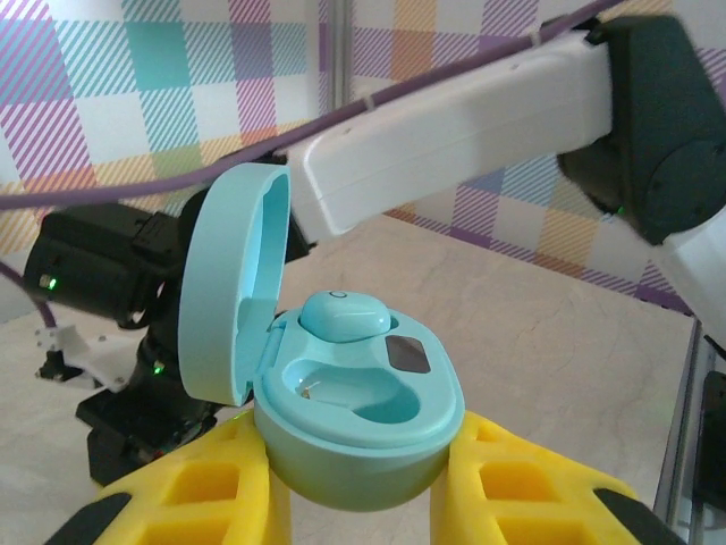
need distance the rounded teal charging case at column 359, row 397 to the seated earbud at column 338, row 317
~1.9 cm
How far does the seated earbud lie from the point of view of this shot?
Close to 9.7 cm.
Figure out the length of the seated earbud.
My estimate is 2.1 cm.
